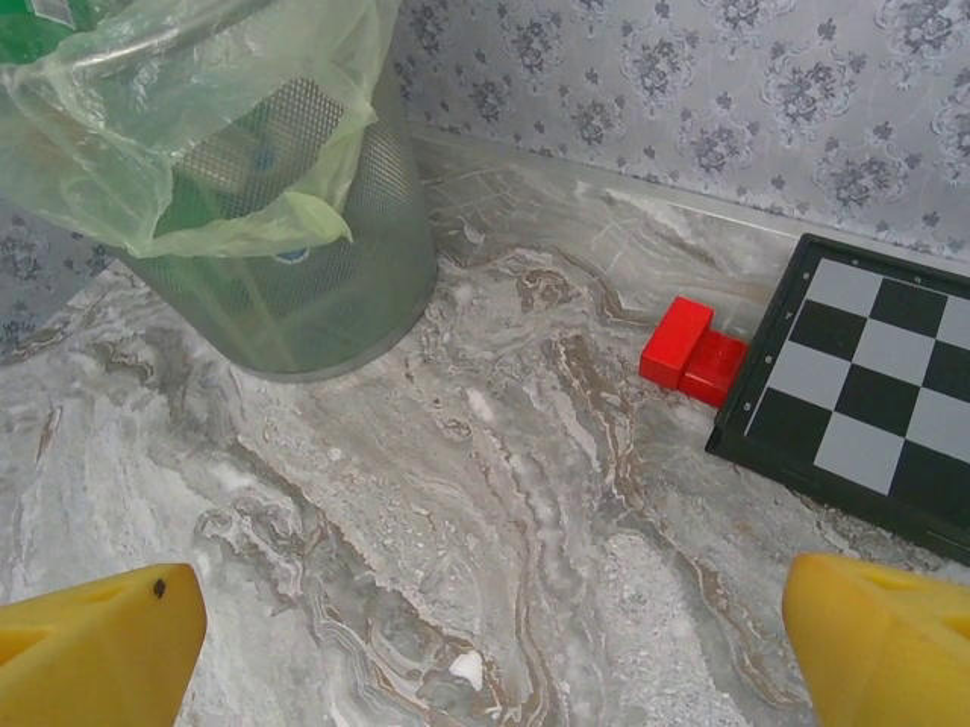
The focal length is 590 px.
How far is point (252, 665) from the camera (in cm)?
36.9
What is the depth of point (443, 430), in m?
0.441
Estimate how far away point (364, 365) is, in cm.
48.3
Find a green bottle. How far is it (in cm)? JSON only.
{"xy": [35, 26], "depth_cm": 29.4}
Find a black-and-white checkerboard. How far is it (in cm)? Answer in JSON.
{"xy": [851, 400], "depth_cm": 36.2}
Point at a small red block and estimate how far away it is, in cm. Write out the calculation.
Position in the image: (716, 362)
Edge pixels: (699, 399), (726, 336)
Size in pixels = sqrt((726 - 699)^2 + (399 - 336)^2) = 69 px
True size ≈ 5.0 cm
Distance = focal length * true size / size in pixels = 590 * 5.0 / 69 = 42.8 cm
